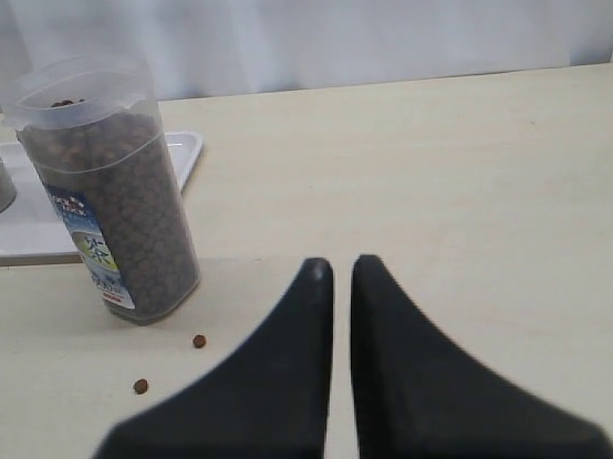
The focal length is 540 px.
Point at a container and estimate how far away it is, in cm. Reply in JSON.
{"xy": [108, 198], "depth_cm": 32.3}
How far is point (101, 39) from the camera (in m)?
0.682
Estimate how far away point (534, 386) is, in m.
0.315
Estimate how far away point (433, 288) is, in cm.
38.7
